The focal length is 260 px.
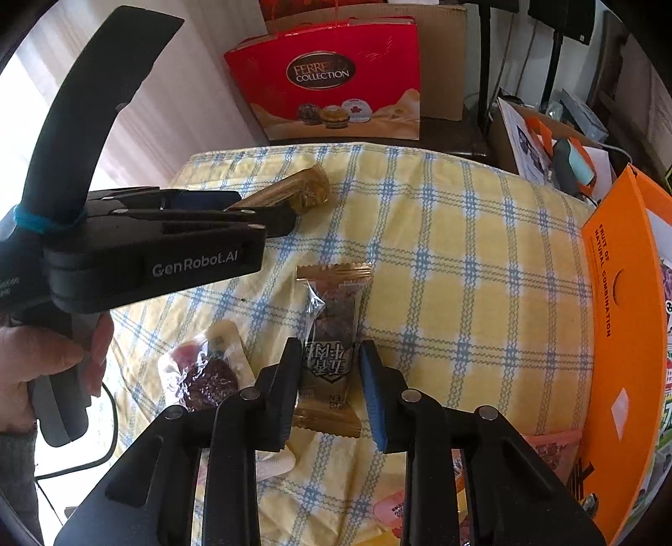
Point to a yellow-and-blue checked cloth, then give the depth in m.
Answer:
[462,234], 0.140 m

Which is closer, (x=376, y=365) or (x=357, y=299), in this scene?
(x=376, y=365)

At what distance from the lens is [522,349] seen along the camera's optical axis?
10.8cm

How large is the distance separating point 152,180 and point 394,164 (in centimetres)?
26.7

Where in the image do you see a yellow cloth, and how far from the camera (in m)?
(462,261), 0.134 m

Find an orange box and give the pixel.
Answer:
(621, 335)

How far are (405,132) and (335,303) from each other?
42.7 centimetres

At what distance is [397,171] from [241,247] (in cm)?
12.5

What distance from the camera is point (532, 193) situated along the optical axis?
138mm

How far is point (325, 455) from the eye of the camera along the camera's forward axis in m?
0.109

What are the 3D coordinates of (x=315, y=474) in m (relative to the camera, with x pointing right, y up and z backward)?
(-0.007, -0.100, -0.105)

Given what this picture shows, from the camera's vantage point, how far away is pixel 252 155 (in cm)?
21.2

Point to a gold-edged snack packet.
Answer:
(331,335)

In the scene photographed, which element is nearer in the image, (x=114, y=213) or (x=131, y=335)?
(x=114, y=213)

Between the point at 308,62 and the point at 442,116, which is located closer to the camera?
the point at 308,62

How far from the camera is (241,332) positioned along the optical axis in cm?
14.6

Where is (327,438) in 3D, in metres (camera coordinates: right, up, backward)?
(-0.001, -0.080, -0.113)

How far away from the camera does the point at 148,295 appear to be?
65 mm

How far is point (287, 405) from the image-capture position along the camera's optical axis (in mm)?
77

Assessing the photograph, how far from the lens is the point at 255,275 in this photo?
0.160 m

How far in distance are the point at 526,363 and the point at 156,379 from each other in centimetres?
23.6
